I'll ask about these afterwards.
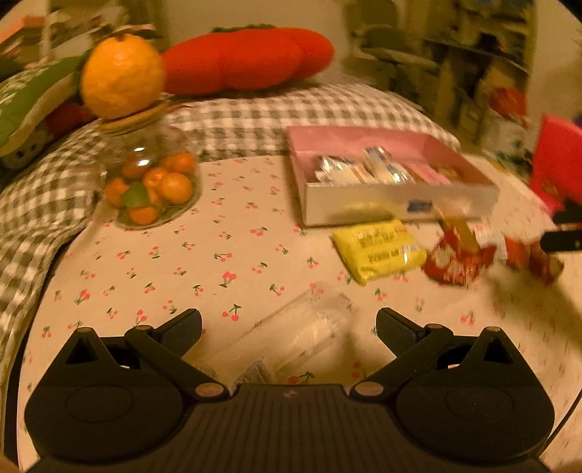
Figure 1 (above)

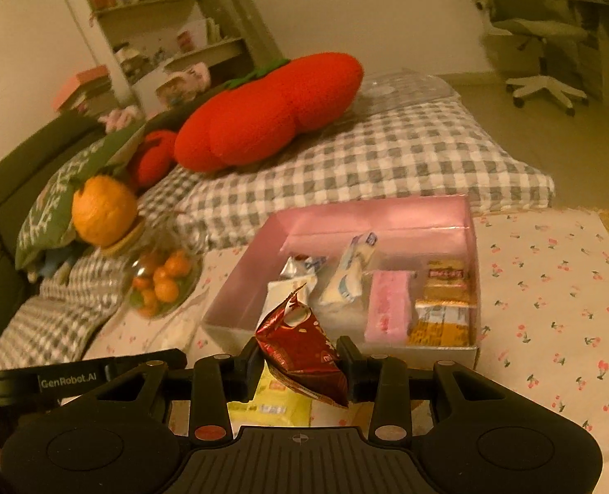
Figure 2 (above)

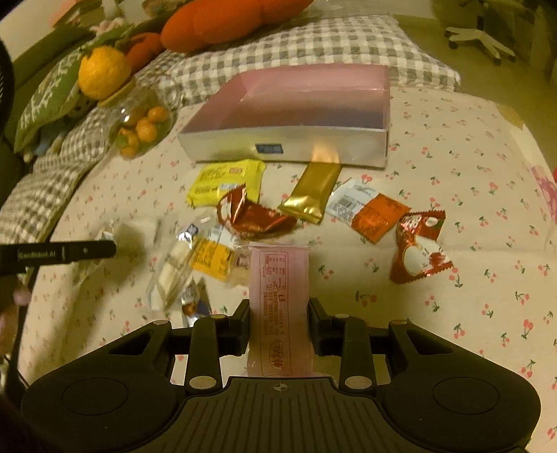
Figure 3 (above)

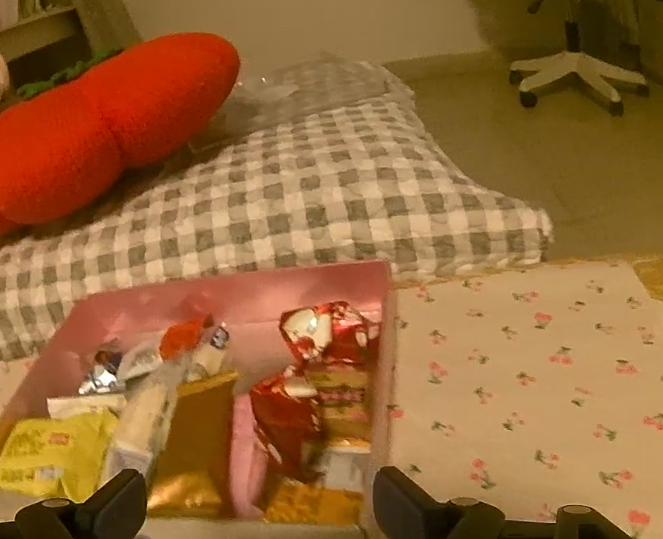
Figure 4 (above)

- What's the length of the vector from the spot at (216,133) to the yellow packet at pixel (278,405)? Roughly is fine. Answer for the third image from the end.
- ~15 inches
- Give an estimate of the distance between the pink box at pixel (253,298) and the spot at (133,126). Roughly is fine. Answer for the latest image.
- 8 inches
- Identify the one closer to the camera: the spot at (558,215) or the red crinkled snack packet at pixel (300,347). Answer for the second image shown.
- I'd say the red crinkled snack packet at pixel (300,347).
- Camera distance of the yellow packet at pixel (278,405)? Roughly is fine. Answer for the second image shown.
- Somewhere near 9 inches.
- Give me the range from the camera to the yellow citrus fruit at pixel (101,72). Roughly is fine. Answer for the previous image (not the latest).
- The yellow citrus fruit at pixel (101,72) sits about 12 inches away.
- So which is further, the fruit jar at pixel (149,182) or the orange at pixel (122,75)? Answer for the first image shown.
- It would be the fruit jar.
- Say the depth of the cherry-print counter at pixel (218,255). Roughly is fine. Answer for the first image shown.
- 10 inches from the camera.
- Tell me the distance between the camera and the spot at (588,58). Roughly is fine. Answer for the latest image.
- Looks like 63 inches.
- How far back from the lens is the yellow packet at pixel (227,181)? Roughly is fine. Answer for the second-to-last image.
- Estimated at 11 inches.
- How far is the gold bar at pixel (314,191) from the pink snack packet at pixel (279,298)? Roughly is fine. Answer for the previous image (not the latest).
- Close to 6 inches.
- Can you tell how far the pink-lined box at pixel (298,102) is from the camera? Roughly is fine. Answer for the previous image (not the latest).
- Somewhere near 15 inches.
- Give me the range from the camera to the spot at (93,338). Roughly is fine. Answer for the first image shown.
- About 3 inches from the camera.
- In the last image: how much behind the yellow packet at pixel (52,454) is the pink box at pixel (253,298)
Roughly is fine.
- That's about 5 inches.
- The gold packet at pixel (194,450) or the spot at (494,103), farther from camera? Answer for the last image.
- The spot at (494,103) is the farther one.
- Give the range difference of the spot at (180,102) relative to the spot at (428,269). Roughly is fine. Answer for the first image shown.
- It's 8 inches farther away.
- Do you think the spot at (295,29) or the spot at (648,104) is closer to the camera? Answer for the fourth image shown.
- The spot at (648,104) is closer to the camera.
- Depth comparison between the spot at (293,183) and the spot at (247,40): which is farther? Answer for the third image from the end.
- That would be the spot at (247,40).
